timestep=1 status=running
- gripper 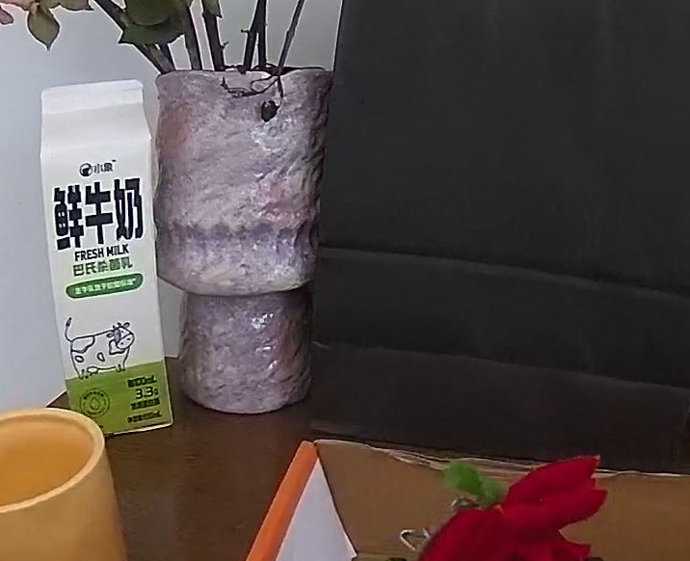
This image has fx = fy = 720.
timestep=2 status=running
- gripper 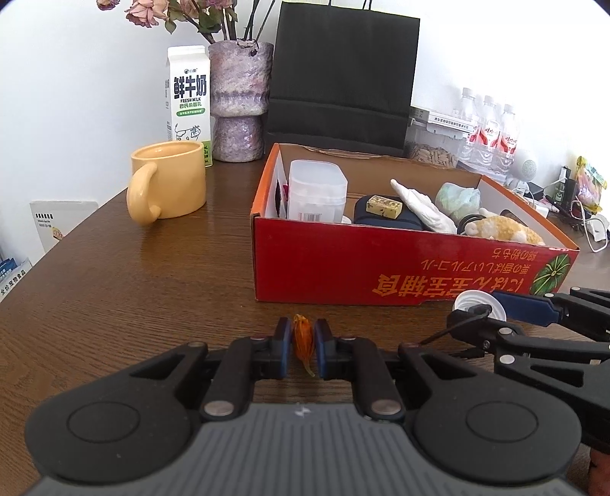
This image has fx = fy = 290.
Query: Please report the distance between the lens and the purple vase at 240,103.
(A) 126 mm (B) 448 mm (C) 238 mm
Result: (B) 448 mm
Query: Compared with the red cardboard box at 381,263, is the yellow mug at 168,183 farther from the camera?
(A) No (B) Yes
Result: (B) Yes
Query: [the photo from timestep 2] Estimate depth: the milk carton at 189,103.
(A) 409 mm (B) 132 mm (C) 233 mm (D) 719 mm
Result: (A) 409 mm
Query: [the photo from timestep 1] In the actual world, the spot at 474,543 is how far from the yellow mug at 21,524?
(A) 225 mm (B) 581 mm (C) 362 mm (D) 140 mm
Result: (A) 225 mm
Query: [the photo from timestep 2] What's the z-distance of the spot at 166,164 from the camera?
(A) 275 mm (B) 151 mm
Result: (A) 275 mm
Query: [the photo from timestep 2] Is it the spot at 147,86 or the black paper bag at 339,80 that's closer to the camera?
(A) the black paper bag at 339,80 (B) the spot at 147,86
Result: (A) the black paper bag at 339,80
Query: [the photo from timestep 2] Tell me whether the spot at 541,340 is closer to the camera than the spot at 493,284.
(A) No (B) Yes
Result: (B) Yes
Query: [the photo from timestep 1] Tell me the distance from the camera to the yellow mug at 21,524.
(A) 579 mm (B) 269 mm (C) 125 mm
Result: (B) 269 mm
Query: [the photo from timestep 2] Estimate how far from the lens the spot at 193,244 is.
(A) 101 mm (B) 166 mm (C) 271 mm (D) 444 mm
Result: (C) 271 mm
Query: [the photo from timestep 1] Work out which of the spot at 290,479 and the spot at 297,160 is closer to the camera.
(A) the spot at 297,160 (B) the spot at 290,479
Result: (B) the spot at 290,479
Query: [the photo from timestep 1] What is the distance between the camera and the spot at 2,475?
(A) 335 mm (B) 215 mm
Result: (A) 335 mm
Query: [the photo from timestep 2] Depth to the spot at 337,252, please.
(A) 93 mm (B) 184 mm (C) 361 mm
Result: (B) 184 mm
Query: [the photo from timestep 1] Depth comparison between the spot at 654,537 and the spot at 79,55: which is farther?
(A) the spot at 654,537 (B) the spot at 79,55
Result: (B) the spot at 79,55
